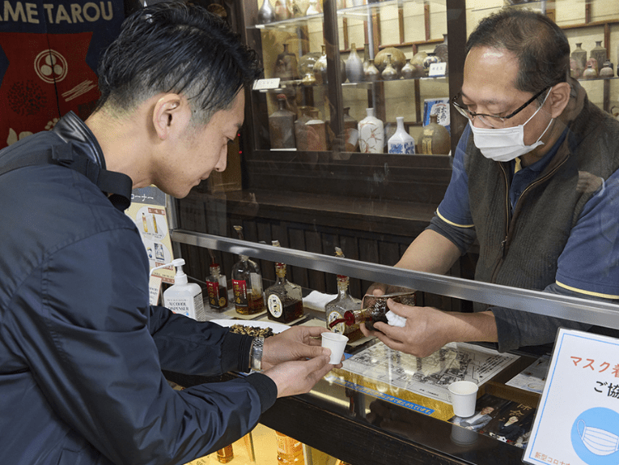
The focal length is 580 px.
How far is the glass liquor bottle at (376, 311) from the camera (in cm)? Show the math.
Opposite edges: (328, 325), (414, 292)
True size ≈ 25.1 cm
Size in pixels = √((414 − 328)² + (325 − 292)²) = 92 px
Distance from the camera = focal length × true size / size in pixels = 580 × 25.1 / 92 = 158.2 cm
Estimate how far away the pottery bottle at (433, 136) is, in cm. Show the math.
Opposite edges: (434, 113), (434, 154)
True size ≈ 9.9 cm
Size in pixels = 154 − 113 = 41 px
Distance from the camera = focal length × true size / size in pixels = 580 × 9.9 / 41 = 140.0 cm
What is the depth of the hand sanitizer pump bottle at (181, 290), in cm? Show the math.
Opposite edges: (180, 258), (189, 317)
True size ≈ 20.1 cm
Size in pixels = √((189 − 180)² + (317 − 258)²) = 60 px
Distance from the camera = focal length × true size / size in pixels = 580 × 20.1 / 60 = 194.3 cm
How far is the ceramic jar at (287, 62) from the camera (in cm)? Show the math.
Opposite edges: (286, 43), (286, 80)
True size ≈ 11.1 cm
Size in pixels = 80 − 43 = 37 px
Distance from the camera = focal length × true size / size in pixels = 580 × 11.1 / 37 = 174.0 cm
